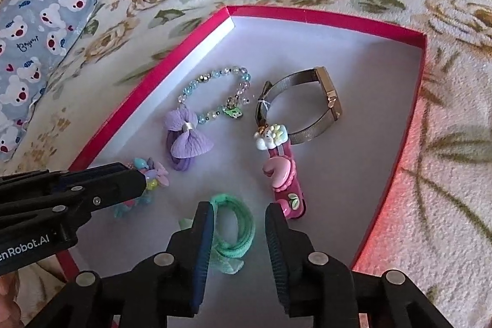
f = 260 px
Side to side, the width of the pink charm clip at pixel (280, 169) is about 2 cm.
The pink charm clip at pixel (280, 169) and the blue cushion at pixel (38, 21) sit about 65 cm from each other.
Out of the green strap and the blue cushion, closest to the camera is the green strap.
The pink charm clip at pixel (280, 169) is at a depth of 14 cm.
